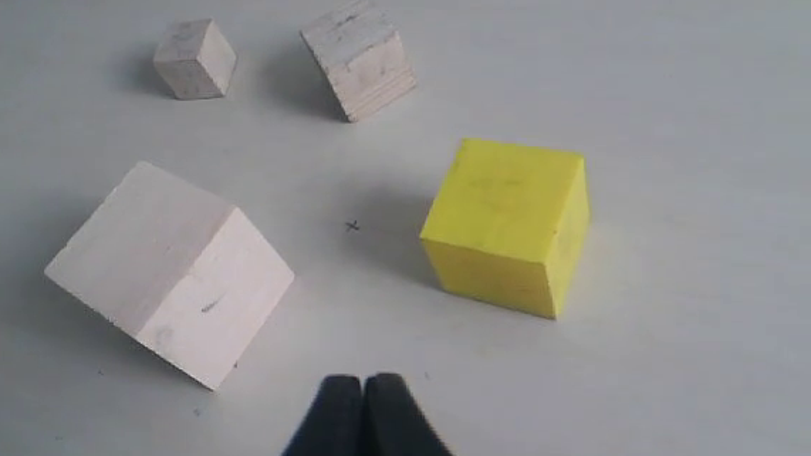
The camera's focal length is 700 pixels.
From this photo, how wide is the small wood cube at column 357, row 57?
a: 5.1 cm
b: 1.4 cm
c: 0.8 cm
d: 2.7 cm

a: 5.1 cm

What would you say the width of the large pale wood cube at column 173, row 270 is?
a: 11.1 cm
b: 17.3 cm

a: 11.1 cm

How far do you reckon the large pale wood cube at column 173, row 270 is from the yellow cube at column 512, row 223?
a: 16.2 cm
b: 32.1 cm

a: 16.2 cm

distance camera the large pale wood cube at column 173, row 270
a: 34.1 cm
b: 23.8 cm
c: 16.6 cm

a: 34.1 cm

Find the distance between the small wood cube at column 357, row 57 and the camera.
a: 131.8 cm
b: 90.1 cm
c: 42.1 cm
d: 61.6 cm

c: 42.1 cm

